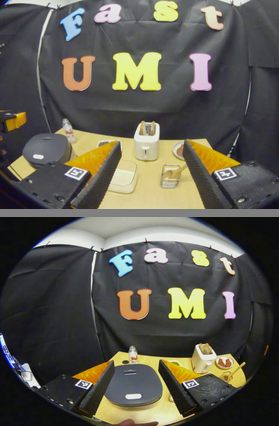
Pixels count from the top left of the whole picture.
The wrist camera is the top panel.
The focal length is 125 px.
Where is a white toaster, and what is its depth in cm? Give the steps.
Location: (146, 142)
Endpoints: (134, 140), (159, 141)
Span in pixels = √((159 - 134)² + (141 - 140)²) = 25 px
Actual span ≈ 11.9 cm
Distance = focal length · actual span / span in pixels = 125 · 11.9 / 25 = 59.5 cm
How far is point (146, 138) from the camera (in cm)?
57.7
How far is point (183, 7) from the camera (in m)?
0.770
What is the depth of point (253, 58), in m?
0.703
